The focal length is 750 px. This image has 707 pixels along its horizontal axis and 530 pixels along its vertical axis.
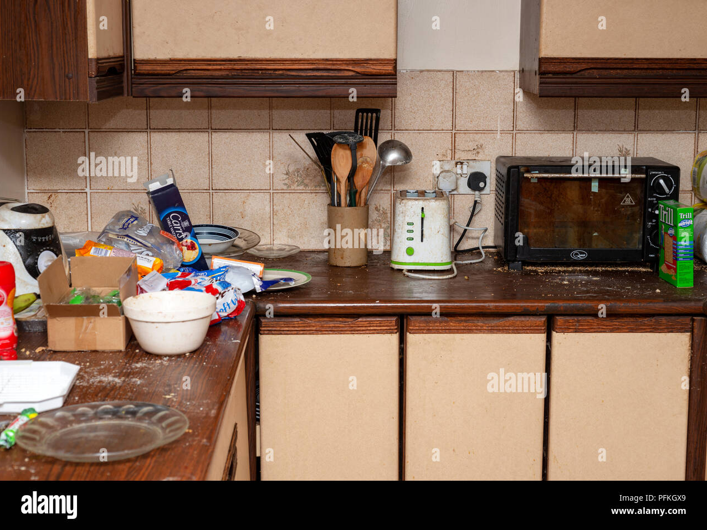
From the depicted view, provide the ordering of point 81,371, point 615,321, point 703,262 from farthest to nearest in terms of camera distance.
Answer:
point 703,262, point 615,321, point 81,371

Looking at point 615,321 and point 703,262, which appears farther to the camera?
point 703,262

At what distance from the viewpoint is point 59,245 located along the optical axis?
1700 millimetres

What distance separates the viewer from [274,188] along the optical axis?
7.93ft

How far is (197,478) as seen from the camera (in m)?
0.92

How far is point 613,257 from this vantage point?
2145 millimetres

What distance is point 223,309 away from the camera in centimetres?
160

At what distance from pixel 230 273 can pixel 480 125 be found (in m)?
1.00

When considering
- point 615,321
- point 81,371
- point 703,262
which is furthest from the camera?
point 703,262

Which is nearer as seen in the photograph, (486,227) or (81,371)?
(81,371)

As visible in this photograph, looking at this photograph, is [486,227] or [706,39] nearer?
[706,39]

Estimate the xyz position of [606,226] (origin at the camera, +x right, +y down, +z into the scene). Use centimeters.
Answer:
(72, -11, 215)

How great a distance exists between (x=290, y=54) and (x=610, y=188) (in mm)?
964

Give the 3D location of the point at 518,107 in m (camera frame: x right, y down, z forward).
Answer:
(0.52, -0.50, 2.39)

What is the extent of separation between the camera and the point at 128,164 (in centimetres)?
239

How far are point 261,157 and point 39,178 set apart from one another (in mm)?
706

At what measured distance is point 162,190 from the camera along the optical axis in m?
2.05

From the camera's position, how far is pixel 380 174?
226 cm

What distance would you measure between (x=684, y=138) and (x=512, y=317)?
3.27 feet

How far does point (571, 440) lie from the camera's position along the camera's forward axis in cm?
194

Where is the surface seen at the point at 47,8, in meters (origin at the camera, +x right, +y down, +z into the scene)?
(-0.71, -0.59, 1.75)

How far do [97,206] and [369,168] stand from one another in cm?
91

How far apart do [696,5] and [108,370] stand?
177 cm
